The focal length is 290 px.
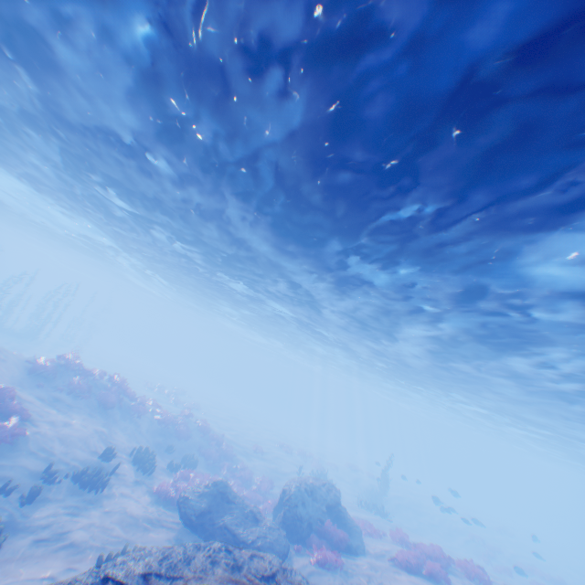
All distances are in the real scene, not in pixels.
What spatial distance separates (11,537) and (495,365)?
2354 cm

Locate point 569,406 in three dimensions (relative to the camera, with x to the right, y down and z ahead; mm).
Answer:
(19028, 7806, 20062)

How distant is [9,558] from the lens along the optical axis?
8.56 meters

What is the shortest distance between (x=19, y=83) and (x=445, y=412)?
6012 cm

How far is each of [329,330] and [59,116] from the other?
74.3 ft

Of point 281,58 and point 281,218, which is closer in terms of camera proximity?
point 281,58

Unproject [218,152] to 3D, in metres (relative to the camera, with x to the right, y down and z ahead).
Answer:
(-2.44, -4.65, 9.70)

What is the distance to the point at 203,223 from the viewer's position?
15664mm

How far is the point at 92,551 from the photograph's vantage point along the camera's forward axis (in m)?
9.45

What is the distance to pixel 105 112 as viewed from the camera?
10.1m

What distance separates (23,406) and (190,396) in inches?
1236

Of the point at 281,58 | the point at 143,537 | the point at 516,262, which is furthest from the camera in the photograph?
the point at 143,537

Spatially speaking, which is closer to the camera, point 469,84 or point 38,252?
point 469,84

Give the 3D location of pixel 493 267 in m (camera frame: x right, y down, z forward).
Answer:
(6.62, -0.83, 9.66)

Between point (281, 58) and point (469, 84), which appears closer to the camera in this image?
point (469, 84)

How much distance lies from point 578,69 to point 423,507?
45051 millimetres

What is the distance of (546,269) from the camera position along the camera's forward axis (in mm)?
8773

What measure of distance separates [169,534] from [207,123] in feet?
49.4

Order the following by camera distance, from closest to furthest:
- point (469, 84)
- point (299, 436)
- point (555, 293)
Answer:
point (469, 84), point (555, 293), point (299, 436)

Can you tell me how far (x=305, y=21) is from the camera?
5.33m

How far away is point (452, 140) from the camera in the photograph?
630 centimetres

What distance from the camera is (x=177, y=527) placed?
12328 millimetres

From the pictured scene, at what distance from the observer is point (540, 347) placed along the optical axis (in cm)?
1368
